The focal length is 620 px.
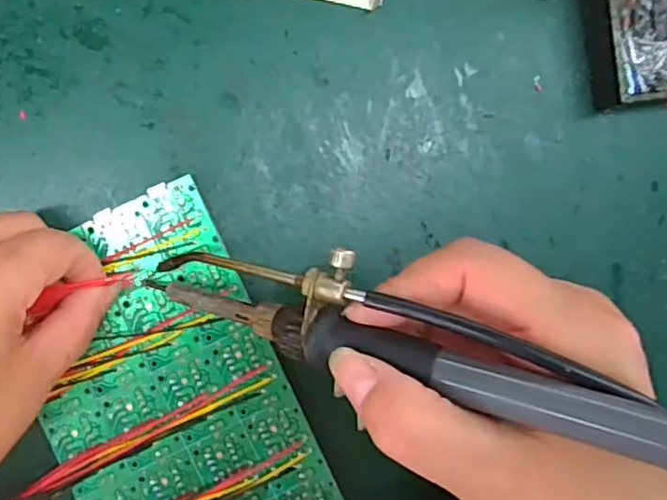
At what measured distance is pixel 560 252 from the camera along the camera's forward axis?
0.32m

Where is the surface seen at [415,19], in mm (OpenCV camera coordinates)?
(35, -107, 297)

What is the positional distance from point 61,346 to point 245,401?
90 millimetres

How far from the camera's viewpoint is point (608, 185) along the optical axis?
32.3 centimetres

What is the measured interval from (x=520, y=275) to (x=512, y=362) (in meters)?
0.03

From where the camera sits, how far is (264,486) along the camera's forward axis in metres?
0.27

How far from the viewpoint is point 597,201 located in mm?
322

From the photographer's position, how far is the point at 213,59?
0.898ft

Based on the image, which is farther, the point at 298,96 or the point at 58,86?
the point at 298,96

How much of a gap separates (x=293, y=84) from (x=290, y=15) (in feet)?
0.10

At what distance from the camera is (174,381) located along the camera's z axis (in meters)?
0.26

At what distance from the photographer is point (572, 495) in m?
0.19

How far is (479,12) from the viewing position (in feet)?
1.00

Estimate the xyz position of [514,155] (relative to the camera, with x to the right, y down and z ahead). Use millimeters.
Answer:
(79, -45, 312)

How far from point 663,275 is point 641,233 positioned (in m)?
0.02

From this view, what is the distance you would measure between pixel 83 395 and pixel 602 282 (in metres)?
0.24

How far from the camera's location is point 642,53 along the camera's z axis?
1.042 ft

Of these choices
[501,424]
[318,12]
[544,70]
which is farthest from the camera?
[544,70]

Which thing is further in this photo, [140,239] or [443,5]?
[443,5]

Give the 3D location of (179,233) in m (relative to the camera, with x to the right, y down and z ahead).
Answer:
(-0.067, -0.007, 0.258)

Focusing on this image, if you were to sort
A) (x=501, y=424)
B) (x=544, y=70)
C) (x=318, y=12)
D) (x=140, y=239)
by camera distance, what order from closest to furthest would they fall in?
(x=501, y=424)
(x=140, y=239)
(x=318, y=12)
(x=544, y=70)

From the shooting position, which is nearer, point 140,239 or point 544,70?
point 140,239

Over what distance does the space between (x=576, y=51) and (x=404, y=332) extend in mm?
187
